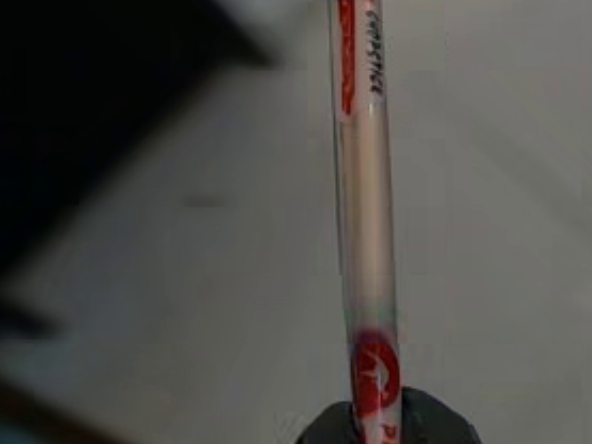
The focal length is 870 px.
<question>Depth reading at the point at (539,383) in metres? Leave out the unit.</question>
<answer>0.893</answer>
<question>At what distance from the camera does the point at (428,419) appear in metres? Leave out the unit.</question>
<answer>0.095</answer>
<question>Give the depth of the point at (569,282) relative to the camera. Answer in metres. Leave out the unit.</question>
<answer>0.938</answer>
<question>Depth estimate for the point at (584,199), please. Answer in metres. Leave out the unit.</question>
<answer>0.988</answer>
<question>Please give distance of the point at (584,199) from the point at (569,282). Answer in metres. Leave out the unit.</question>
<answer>0.108</answer>
